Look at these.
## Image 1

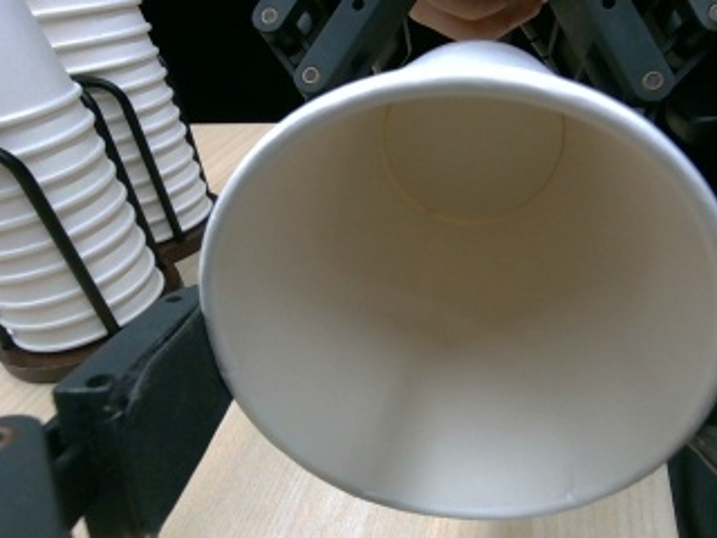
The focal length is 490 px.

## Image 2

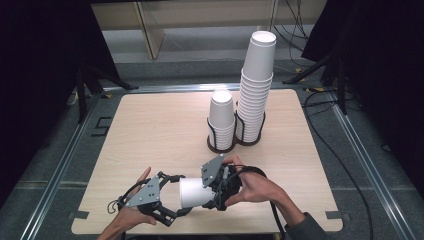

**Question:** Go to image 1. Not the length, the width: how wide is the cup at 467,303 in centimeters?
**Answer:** 7.7 centimetres

